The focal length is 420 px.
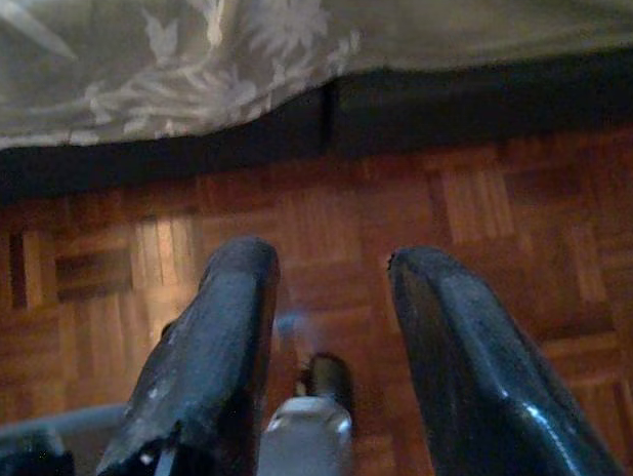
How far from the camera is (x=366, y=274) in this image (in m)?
0.691

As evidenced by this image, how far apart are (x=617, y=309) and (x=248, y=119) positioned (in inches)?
25.96

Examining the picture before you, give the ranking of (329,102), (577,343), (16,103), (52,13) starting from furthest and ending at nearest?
(577,343), (329,102), (16,103), (52,13)

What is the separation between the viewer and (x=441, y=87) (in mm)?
459

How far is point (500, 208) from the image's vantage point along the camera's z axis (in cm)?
69.1

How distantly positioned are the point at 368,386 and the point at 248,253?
2.111 feet

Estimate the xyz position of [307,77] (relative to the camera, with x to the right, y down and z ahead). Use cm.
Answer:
(-1.0, -17.4, 43.9)

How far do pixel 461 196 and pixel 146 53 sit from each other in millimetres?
531

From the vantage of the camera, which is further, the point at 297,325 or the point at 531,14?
the point at 297,325

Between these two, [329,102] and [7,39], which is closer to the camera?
[7,39]

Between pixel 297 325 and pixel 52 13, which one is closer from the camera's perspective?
pixel 52 13

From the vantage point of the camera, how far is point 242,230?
701 mm

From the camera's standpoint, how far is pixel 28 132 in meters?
0.433

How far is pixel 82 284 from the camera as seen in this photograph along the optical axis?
69.9cm

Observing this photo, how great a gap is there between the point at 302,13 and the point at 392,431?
60.8 cm

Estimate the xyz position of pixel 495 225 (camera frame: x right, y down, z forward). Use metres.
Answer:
(0.302, -0.022, 0.690)

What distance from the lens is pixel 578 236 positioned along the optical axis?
0.683 meters

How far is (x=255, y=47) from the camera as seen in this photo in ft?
1.201

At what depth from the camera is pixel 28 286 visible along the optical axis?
2.305ft

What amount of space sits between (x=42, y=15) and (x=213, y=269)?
34.5 cm

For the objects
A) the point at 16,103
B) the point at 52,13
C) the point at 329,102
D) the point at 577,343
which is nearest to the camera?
the point at 52,13

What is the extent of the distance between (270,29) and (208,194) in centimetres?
39.8

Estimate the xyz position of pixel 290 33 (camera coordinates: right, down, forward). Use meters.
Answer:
(-0.024, -0.184, 0.363)
